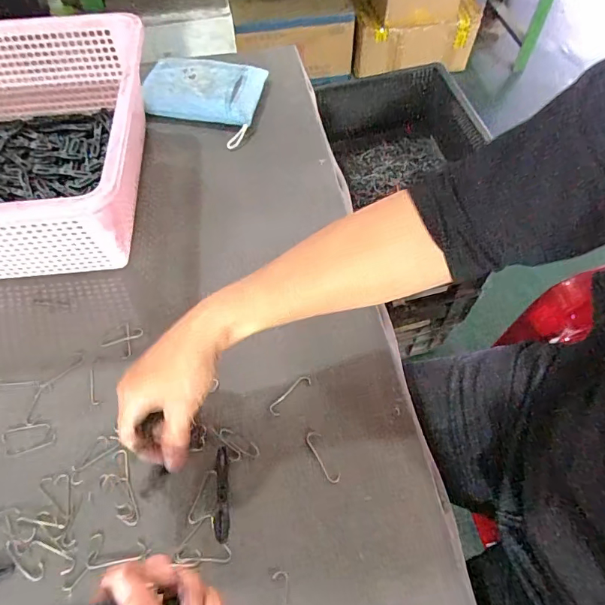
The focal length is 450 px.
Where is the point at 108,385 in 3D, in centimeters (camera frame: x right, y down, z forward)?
(-17.8, 7.6, 41.7)

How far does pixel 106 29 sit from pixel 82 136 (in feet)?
0.420

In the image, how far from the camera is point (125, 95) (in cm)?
44.4

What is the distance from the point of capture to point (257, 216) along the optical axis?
1.763 ft

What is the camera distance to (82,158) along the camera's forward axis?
0.554 meters

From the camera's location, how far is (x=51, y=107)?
590 mm

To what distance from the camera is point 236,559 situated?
13.42 inches

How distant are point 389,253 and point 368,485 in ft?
0.616

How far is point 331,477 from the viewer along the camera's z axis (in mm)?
372

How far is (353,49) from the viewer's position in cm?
177.1

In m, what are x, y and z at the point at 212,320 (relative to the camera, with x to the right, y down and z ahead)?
(-0.065, 0.013, 0.327)

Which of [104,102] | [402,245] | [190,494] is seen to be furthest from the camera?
[104,102]

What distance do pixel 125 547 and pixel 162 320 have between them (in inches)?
7.88

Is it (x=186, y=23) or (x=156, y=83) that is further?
(x=186, y=23)

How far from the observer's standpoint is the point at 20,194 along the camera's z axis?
1.759 feet

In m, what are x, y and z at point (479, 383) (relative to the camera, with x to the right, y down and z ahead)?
(0.191, 0.087, 0.490)

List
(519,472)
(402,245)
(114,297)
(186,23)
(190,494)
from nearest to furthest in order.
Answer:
1. (402,245)
2. (190,494)
3. (519,472)
4. (114,297)
5. (186,23)

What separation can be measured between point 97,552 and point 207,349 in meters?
0.179

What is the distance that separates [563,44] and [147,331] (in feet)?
8.053

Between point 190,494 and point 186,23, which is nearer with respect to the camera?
point 190,494

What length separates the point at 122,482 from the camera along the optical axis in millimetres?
372

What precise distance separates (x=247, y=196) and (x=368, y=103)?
0.382m

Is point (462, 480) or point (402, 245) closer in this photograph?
point (402, 245)
